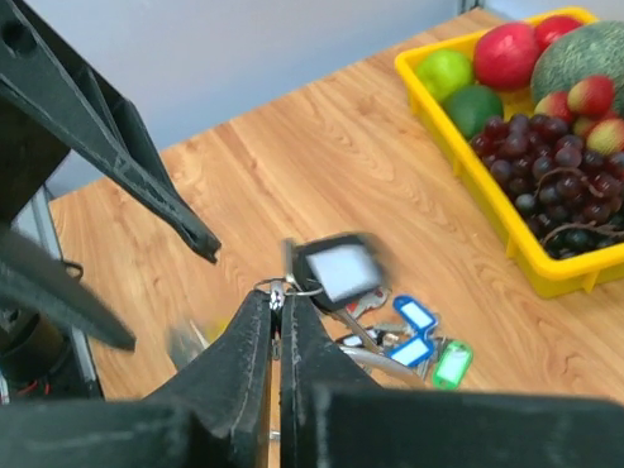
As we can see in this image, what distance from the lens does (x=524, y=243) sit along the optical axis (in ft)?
1.550

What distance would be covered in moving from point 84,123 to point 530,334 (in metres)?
0.437

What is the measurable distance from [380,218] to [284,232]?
0.349 feet

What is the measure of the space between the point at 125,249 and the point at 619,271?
0.503 metres

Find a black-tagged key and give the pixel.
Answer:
(338, 271)

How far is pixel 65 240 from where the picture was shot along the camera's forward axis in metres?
0.644

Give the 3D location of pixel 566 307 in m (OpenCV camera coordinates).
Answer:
(0.225, 0.066, 0.495)

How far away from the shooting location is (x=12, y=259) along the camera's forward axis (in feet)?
0.487

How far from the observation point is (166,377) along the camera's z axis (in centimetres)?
50.0

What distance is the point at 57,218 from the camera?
26.59 inches

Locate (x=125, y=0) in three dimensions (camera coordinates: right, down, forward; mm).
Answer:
(-228, -285, 650)

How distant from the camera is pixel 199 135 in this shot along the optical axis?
2.450 feet

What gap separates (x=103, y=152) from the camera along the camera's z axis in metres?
0.150

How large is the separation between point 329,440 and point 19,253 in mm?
150

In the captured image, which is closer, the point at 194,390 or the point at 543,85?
the point at 194,390

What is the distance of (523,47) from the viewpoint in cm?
62.5

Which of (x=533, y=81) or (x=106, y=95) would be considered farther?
(x=533, y=81)
